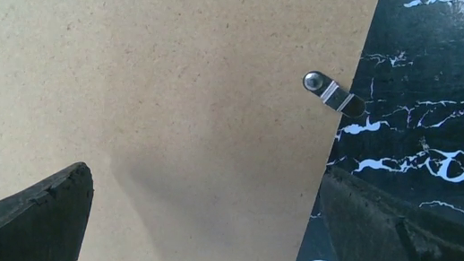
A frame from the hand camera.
**Question:** The distance from the gripper fingertips to the small metal turn clip at (x=337, y=98) is what (cm)?
**Answer:** About 5.6 cm from the small metal turn clip at (x=337, y=98).

